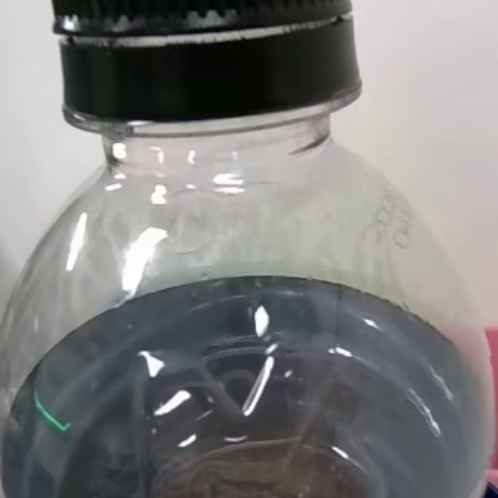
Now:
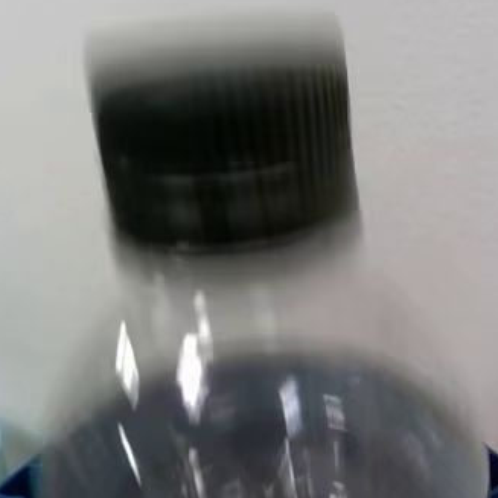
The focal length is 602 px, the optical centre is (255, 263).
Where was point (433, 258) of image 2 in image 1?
out of view
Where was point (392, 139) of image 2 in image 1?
out of view
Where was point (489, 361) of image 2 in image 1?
out of view
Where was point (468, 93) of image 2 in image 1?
out of view
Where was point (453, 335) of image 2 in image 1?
out of view
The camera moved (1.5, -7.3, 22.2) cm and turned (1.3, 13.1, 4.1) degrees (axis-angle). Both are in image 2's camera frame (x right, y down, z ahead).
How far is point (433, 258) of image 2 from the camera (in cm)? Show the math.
In image 1: out of view, so can't triangulate
Depth ≈ 19.6 cm
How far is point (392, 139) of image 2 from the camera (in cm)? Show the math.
In image 1: out of view, so can't triangulate
Depth ≈ 19.0 cm
